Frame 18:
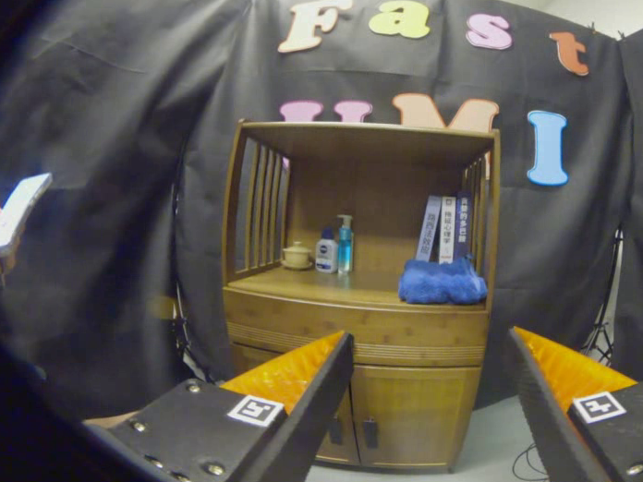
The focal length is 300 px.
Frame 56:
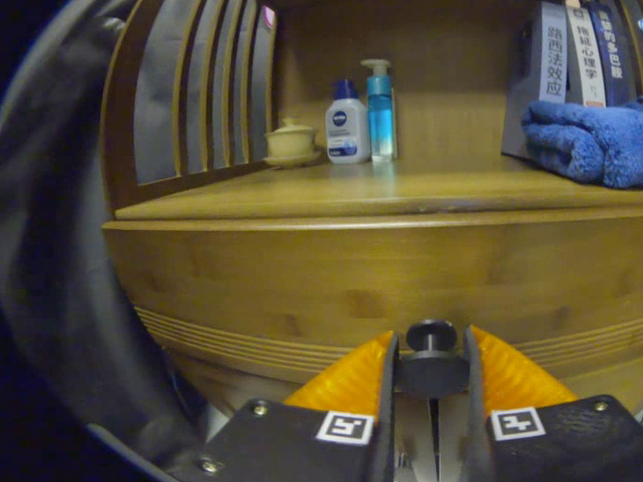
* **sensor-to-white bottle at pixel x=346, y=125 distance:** 39.8 cm
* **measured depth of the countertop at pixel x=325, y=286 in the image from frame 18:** 71.4 cm
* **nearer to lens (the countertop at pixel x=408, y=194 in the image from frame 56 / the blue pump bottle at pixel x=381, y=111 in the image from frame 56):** The countertop
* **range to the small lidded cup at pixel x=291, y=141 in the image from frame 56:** 42.7 cm
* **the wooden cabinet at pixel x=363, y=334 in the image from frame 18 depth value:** 56.3 cm
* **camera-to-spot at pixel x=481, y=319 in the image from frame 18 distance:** 49.8 cm
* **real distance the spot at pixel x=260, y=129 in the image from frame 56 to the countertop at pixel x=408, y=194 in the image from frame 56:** 41.9 cm
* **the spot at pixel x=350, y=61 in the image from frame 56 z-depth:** 44.1 cm
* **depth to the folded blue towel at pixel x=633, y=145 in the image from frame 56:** 8.9 cm
